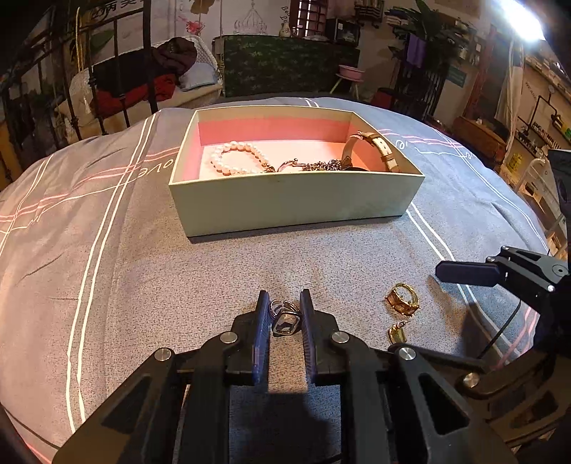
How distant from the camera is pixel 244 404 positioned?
8.6cm

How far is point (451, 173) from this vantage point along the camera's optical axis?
28.1cm

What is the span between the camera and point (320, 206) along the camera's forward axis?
15.8 cm

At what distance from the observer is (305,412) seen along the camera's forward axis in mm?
85

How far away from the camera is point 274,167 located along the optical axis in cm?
21.1

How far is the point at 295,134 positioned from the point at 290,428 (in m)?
0.29

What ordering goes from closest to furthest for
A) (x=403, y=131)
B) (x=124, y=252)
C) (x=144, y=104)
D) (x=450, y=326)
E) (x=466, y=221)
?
1. (x=450, y=326)
2. (x=124, y=252)
3. (x=466, y=221)
4. (x=403, y=131)
5. (x=144, y=104)

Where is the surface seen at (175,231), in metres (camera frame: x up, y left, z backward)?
(0.008, 0.087, -0.159)

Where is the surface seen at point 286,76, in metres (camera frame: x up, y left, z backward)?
(1.906, -0.014, -2.022)

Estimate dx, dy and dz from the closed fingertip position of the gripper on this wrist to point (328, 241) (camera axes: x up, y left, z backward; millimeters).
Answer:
(34, -32, -31)

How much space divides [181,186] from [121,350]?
0.363 ft

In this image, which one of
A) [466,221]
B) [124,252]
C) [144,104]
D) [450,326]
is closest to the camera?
[450,326]

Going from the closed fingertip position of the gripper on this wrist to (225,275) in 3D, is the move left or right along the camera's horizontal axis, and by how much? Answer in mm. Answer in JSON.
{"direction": "left", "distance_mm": 38}

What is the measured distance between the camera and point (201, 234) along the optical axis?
0.507ft

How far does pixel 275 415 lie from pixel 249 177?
0.13m

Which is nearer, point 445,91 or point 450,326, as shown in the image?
point 450,326

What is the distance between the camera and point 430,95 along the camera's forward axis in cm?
168.1

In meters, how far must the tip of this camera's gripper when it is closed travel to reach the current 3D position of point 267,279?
0.02

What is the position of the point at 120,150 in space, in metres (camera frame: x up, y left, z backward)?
(0.146, 0.268, -0.260)

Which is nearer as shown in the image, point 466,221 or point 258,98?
point 466,221

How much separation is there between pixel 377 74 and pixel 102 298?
3.34 metres

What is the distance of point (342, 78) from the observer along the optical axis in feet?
7.35

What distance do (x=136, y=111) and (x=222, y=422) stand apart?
1461 mm

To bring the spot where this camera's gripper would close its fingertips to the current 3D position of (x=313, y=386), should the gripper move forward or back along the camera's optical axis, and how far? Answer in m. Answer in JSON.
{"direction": "back", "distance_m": 0.036}

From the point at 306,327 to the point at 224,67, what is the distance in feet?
8.12

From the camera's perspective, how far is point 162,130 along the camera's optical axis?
0.28 m

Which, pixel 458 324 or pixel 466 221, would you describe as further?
pixel 466 221
